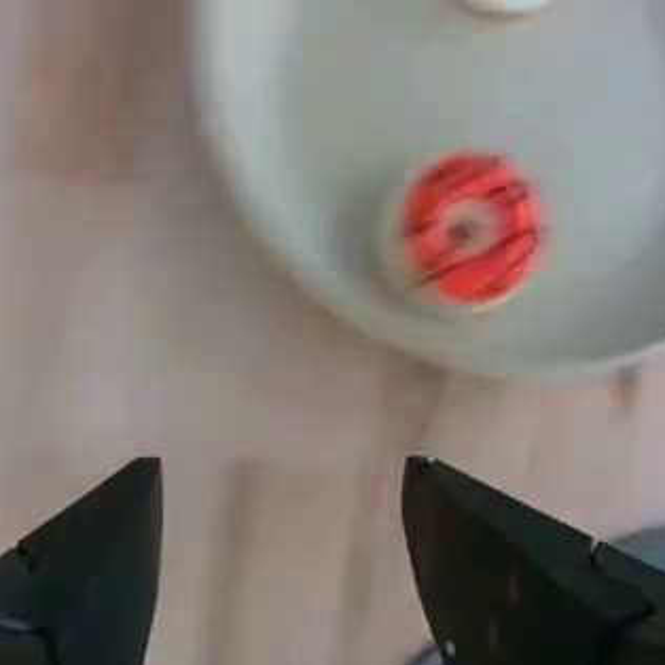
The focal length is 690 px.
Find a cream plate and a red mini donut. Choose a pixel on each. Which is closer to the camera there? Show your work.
Cream plate: pixel (646, 98), depth ≈ 22.1 cm
Red mini donut: pixel (469, 212), depth ≈ 19.8 cm
Compare the depths: 19.8 < 22.1
Closer to the camera: red mini donut
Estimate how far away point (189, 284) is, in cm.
21.5
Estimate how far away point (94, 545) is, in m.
0.075
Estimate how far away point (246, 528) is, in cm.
21.2
